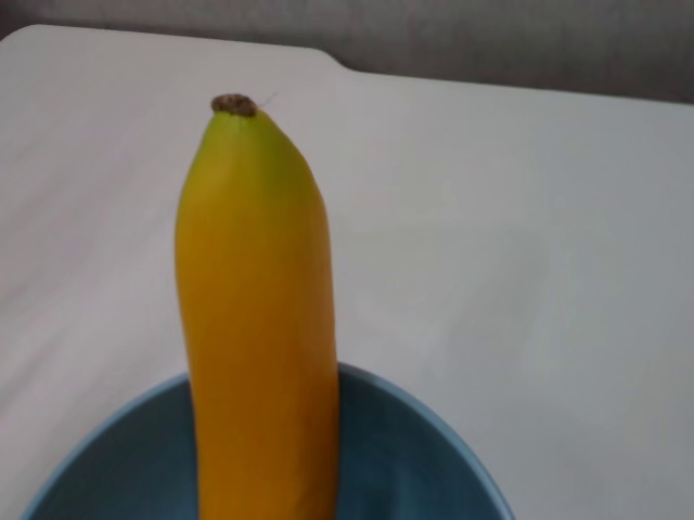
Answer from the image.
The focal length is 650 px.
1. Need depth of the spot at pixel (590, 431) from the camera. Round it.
29 cm
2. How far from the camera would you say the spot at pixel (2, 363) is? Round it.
40 cm
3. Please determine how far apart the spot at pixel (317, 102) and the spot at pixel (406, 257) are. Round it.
18 cm
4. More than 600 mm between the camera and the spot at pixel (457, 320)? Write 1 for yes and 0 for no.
0
